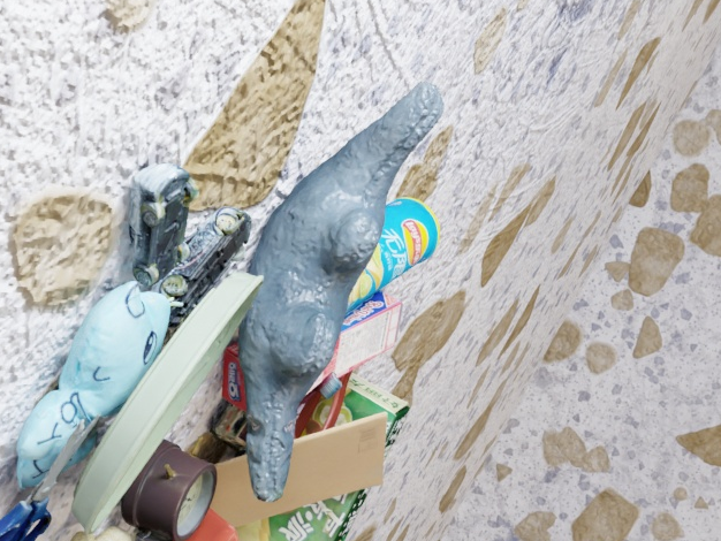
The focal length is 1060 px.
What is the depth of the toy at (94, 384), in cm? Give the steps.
Opposite edges: (149, 291), (29, 488)
Physical span: about 16.0 cm
Apparent span = sqrt((149 - 29)^2 + (488 - 291)^2) = 231 px
Depth = focal length * physical span / apparent span = 1060 * 16.0 / 231 = 73.4 cm
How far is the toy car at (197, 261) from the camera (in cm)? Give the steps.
Opposite edges: (249, 215), (169, 324)
Physical span: about 10.0 cm
Apparent span = sqrt((249 - 169)^2 + (324 - 215)^2) = 135 px
Depth = focal length * physical span / apparent span = 1060 * 10.0 / 135 = 78.5 cm
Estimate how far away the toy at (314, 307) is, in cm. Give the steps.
Opposite edges: (428, 82), (256, 495)
Physical span: about 36.8 cm
Apparent span = sqrt((428 - 256)^2 + (495 - 82)^2) = 447 px
Depth = focal length * physical span / apparent span = 1060 * 36.8 / 447 = 87.3 cm
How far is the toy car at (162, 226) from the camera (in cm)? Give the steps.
Opposite edges: (160, 163), (151, 287)
Physical span: about 8.3 cm
Apparent span = sqrt((160 - 151)^2 + (287 - 163)^2) = 124 px
Depth = focal length * physical span / apparent span = 1060 * 8.3 / 124 = 71.0 cm
